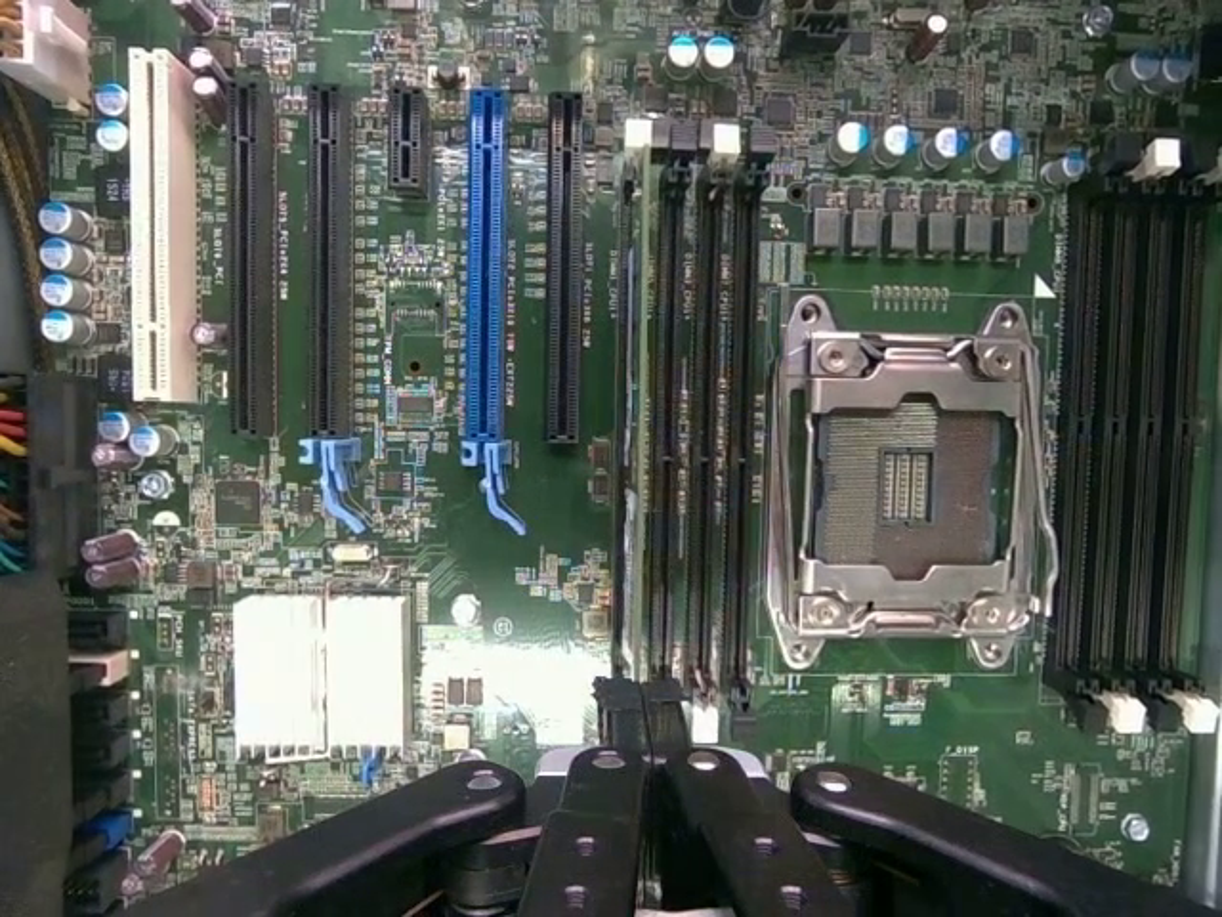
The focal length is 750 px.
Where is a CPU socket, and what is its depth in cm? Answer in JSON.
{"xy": [909, 526], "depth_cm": 20.9}
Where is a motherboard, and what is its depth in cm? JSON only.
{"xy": [749, 352], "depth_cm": 20.5}
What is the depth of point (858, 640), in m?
0.213
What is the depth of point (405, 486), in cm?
20.5
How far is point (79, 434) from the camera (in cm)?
19.0
